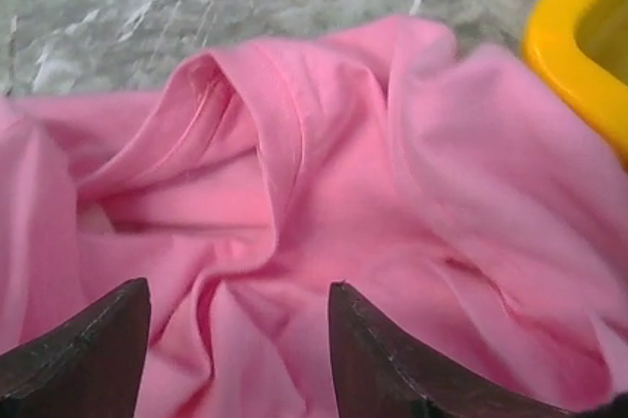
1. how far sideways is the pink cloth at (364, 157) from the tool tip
right by 4.2 cm
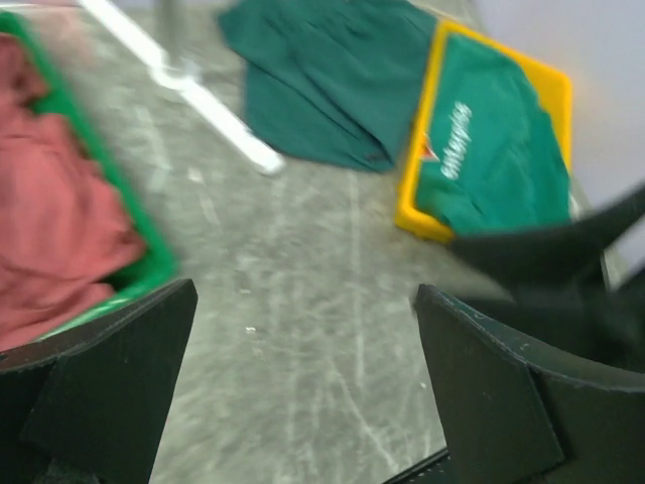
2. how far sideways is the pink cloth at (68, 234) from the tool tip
left by 25.6 cm
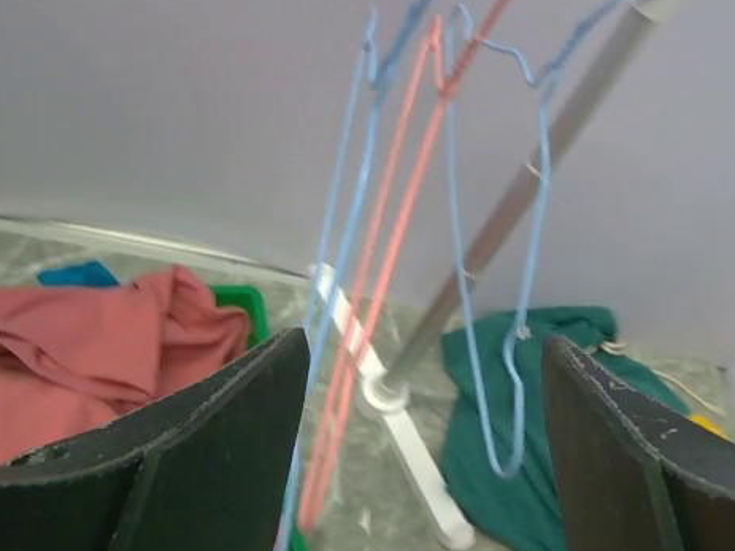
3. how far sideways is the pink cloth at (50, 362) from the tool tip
left by 29.9 cm
